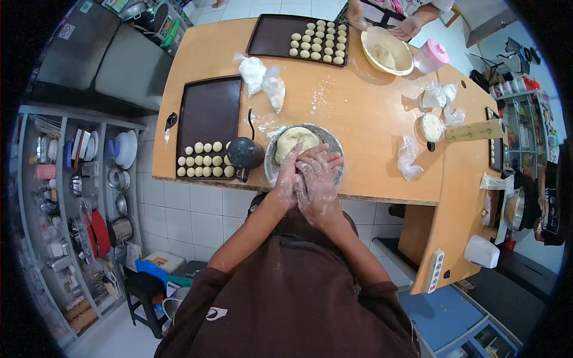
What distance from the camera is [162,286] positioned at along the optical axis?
0.96 m

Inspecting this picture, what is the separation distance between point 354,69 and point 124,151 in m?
1.70

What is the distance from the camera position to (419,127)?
1.846ft

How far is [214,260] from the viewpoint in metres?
0.33

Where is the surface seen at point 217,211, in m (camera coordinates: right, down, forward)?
(-0.576, 0.199, 1.352)

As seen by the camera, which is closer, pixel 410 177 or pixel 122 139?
pixel 410 177

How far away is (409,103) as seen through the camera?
0.56 m

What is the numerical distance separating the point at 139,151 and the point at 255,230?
5.477ft

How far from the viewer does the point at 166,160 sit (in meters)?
0.58

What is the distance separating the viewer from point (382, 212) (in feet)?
4.39

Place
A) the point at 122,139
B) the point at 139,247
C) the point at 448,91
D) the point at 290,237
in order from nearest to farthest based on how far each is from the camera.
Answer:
the point at 290,237
the point at 448,91
the point at 122,139
the point at 139,247

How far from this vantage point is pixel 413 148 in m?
0.51

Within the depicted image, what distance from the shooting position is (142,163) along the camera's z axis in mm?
1314

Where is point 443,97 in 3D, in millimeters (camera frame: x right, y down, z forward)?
(618, -358, 480)

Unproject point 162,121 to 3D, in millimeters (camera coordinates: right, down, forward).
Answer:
(-511, -255, 570)

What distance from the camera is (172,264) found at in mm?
1187

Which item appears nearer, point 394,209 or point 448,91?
point 448,91

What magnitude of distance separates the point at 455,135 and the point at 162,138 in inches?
46.40

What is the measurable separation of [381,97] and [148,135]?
182.8 centimetres

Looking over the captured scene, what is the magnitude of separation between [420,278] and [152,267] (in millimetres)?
1789

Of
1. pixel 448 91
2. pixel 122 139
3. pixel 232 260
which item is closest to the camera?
pixel 232 260

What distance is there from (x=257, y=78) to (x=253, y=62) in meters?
0.06
